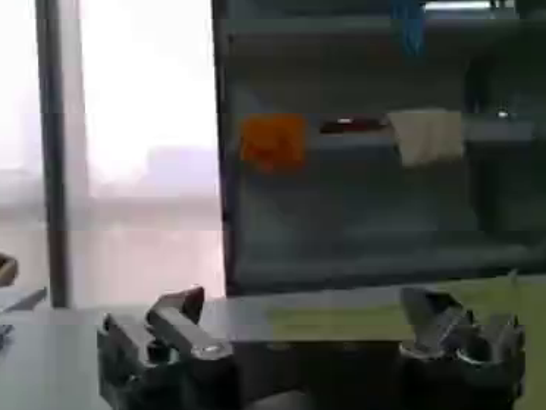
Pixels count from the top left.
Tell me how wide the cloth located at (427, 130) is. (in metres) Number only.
0.190
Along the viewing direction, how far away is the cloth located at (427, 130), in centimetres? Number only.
137.8
